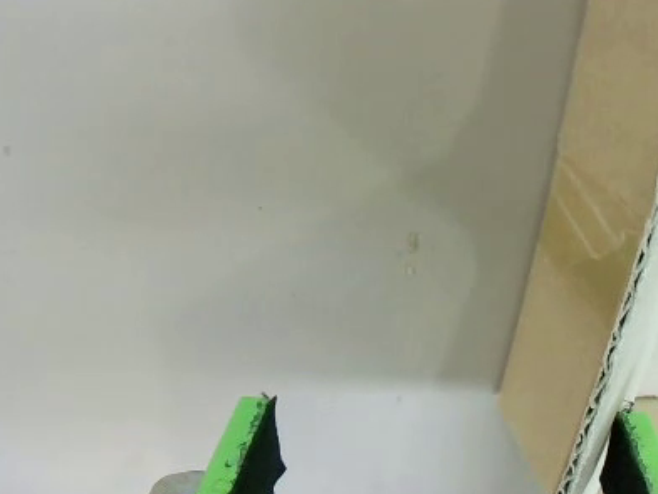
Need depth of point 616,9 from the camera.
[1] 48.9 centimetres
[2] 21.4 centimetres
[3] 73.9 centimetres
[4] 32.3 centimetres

[2] 21.4 centimetres

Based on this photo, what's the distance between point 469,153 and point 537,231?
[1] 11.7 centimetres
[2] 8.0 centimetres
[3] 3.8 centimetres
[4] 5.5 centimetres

[4] 5.5 centimetres

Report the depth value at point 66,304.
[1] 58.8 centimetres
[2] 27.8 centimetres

[2] 27.8 centimetres

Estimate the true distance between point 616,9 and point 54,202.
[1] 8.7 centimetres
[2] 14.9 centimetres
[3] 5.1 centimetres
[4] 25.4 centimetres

[4] 25.4 centimetres

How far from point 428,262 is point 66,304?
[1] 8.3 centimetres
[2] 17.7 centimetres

[2] 17.7 centimetres

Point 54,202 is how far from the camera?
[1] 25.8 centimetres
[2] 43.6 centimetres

[1] 25.8 centimetres

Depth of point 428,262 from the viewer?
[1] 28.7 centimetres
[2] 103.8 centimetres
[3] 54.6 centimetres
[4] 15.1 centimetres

[1] 28.7 centimetres

